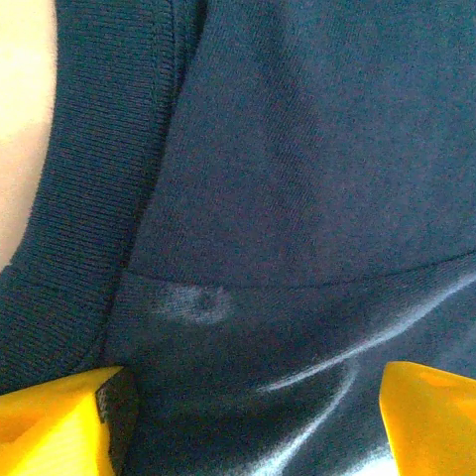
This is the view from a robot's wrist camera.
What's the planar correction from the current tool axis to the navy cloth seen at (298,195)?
Right 0.011 m / up 0.039 m.

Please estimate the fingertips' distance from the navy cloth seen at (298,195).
0.047 m.

